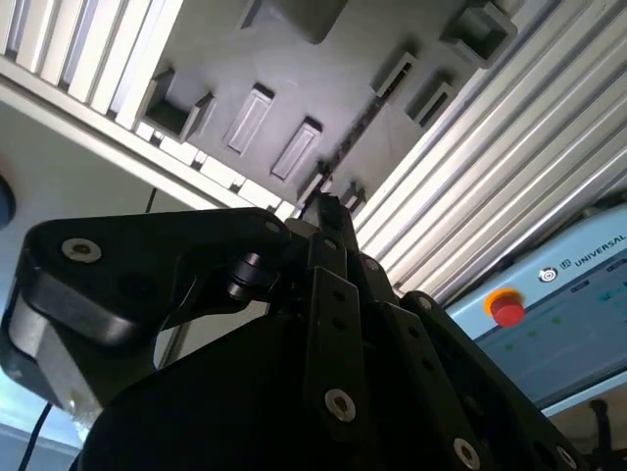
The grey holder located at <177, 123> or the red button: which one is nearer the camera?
The closer one is the grey holder.

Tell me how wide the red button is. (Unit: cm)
2.8 cm wide.

